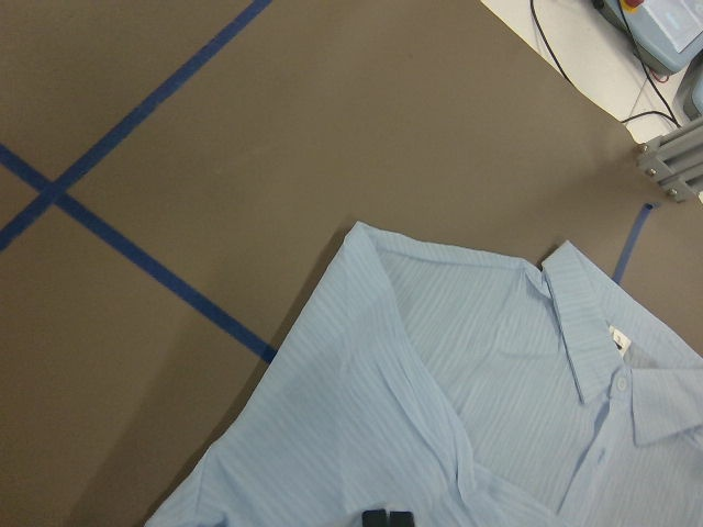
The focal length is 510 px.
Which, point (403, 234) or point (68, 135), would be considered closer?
point (68, 135)

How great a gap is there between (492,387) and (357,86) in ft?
0.878

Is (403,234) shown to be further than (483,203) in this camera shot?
No

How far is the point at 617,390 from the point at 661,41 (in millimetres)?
561

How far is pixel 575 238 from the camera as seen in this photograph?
1.551ft

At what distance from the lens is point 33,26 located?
0.344 m

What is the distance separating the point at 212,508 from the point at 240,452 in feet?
0.113

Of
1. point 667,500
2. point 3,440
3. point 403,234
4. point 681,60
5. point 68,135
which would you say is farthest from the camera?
point 681,60

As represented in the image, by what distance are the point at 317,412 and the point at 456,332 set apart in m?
0.128

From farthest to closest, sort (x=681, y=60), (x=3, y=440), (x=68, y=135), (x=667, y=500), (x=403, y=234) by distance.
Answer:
1. (x=681, y=60)
2. (x=667, y=500)
3. (x=403, y=234)
4. (x=68, y=135)
5. (x=3, y=440)

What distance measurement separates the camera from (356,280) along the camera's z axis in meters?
0.379

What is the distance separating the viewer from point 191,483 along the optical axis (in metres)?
0.304

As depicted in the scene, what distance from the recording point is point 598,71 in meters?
0.711

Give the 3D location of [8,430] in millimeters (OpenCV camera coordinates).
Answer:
(-190, 91, 281)

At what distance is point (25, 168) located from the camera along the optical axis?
1.048 ft

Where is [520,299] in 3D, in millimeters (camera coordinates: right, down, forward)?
(142, 28, 432)

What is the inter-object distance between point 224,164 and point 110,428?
189 mm

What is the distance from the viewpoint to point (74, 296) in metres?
0.310

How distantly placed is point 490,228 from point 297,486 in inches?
10.16

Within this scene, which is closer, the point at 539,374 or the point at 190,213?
the point at 190,213

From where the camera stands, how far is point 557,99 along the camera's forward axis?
1.678 feet

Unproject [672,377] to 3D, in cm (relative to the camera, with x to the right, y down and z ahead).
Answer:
(29.8, 10.3, 47.3)

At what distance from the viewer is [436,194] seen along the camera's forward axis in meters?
0.428
